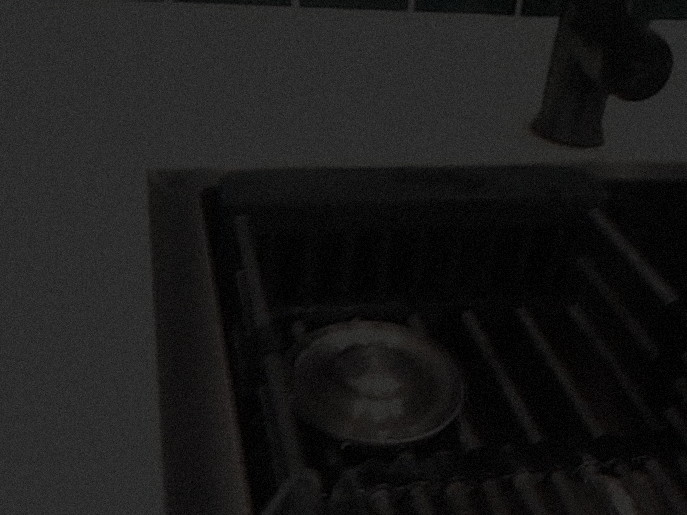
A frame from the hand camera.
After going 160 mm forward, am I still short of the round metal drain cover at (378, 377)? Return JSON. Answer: {"estimate": true}
